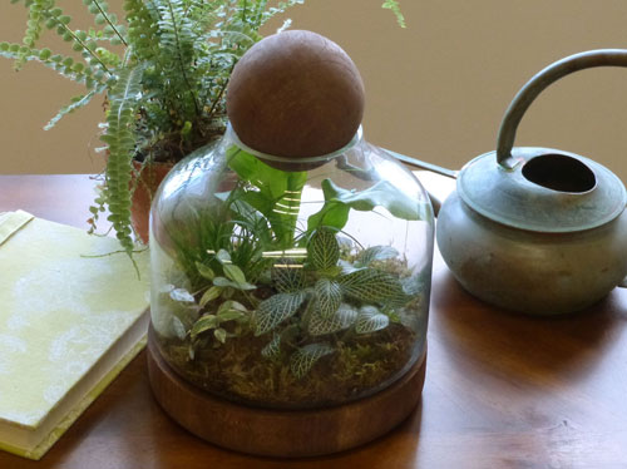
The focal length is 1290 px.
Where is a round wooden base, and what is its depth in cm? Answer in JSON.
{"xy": [281, 421], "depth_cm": 98.9}
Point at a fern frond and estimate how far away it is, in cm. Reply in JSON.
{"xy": [121, 152], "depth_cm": 103.0}
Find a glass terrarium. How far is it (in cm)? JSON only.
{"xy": [291, 272], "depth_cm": 100.7}
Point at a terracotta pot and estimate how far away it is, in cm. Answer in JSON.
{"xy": [146, 194], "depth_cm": 120.6}
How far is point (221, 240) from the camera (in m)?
1.03
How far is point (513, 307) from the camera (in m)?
1.18
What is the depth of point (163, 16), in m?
1.10
